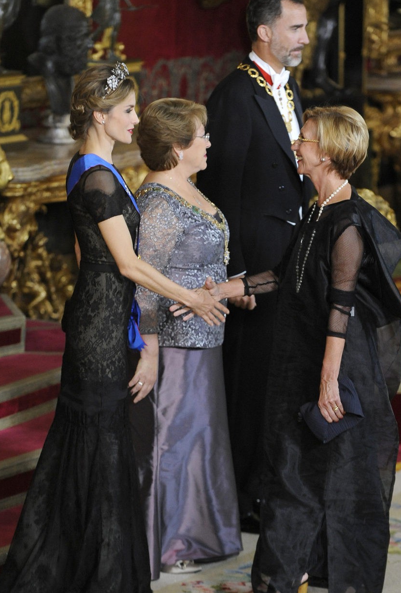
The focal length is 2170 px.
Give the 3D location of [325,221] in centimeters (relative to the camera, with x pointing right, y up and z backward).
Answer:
(40, 24, -697)

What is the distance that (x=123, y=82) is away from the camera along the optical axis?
6882 millimetres

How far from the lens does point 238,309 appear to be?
29.5ft

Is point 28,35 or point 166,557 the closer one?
point 166,557

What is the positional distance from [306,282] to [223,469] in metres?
1.38

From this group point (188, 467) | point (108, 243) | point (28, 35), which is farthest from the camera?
point (28, 35)

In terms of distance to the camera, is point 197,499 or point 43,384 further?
point 43,384

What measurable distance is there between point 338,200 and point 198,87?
36.4 feet

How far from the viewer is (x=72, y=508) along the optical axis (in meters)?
7.21

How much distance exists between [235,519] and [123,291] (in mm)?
1525

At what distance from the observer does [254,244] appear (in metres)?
8.86

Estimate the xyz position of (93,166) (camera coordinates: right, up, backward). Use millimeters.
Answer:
(-340, 412, -6862)

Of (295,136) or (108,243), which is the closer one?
(108,243)

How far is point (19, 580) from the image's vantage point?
287 inches

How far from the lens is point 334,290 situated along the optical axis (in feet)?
22.5

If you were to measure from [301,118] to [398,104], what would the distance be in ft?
36.6

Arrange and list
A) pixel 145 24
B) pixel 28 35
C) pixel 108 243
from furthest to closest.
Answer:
1. pixel 145 24
2. pixel 28 35
3. pixel 108 243

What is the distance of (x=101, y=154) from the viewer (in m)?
6.94

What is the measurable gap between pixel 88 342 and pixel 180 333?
0.92m

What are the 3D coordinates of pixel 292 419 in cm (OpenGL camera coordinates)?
(31, -41, -722)

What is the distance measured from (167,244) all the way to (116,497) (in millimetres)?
970

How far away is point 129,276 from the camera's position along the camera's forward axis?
22.9ft

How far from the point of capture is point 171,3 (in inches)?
673
